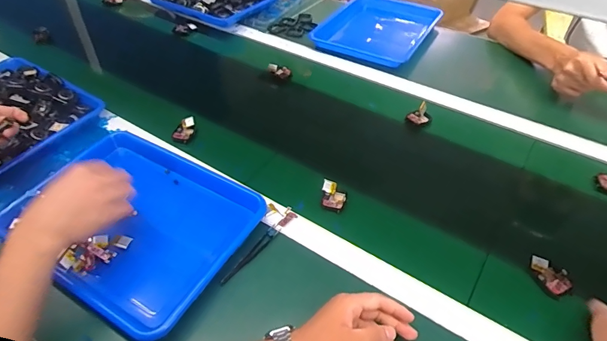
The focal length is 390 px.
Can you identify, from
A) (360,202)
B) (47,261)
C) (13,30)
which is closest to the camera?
(47,261)

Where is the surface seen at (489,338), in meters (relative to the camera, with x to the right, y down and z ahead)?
(0.220, 0.199, 0.469)

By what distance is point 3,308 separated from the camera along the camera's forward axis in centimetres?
41.0

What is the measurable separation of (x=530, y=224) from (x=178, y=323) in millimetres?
1003

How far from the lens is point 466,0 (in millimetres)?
2370

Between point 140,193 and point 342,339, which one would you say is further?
point 140,193

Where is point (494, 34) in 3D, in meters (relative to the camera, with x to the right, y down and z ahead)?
(0.449, -0.320, 0.947)

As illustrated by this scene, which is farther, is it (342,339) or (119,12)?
(119,12)

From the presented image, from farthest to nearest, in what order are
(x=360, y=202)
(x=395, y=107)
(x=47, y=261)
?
(x=395, y=107), (x=360, y=202), (x=47, y=261)

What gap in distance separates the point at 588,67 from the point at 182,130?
743 millimetres

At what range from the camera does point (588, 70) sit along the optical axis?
2.379 feet

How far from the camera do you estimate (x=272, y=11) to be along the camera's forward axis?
105.9 centimetres

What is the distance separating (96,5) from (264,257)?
128.6 centimetres

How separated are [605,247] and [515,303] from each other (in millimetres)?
657

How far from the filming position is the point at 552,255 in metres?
1.04

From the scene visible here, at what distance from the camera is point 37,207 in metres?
0.44

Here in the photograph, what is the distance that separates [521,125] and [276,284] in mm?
567

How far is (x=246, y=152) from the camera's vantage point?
0.70 metres

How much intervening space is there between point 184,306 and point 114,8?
3.349 feet

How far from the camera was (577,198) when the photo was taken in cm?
105.3

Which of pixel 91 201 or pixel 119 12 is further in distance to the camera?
pixel 119 12

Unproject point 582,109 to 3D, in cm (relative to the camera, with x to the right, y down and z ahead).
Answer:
(56.5, -12.4, 81.9)

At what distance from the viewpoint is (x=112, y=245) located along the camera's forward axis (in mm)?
530
